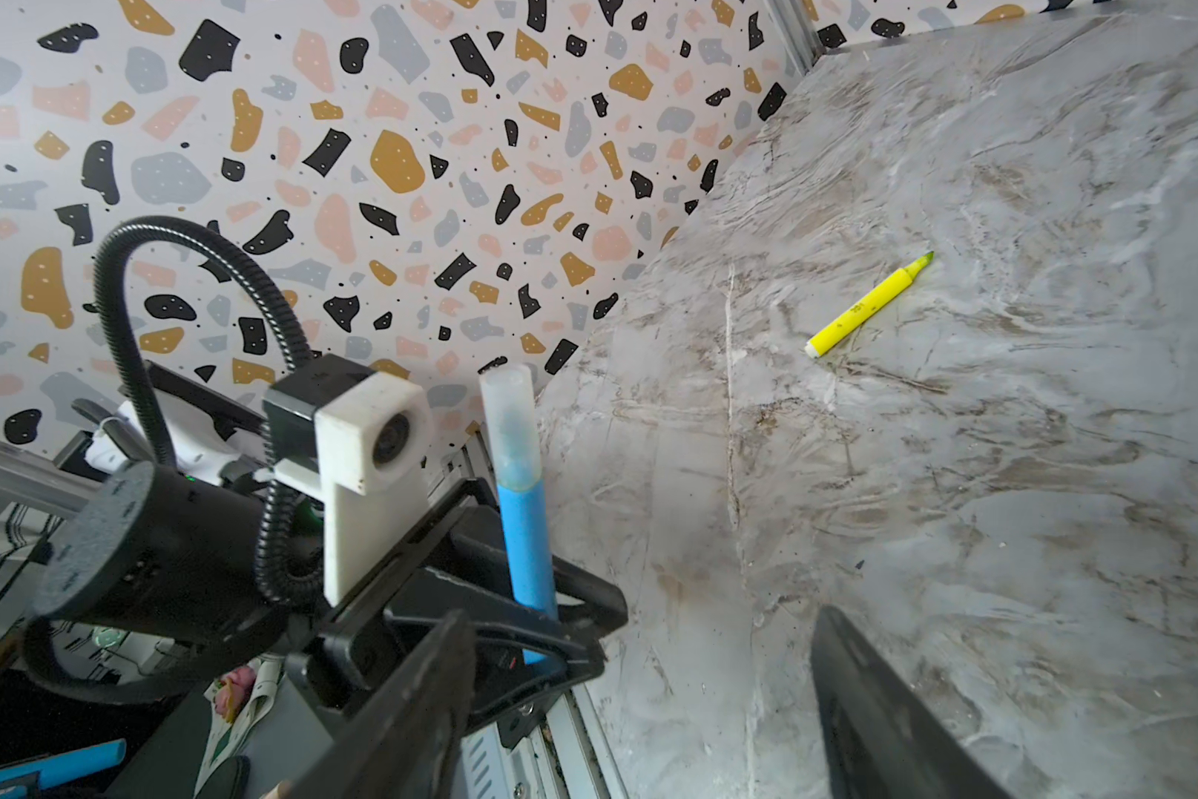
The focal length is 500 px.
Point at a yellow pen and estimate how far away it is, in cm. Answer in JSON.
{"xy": [902, 277], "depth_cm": 40.7}
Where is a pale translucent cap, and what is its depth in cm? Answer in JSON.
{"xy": [507, 386], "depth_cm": 15.2}
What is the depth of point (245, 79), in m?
0.521
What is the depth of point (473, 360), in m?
0.710
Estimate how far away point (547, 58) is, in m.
0.636
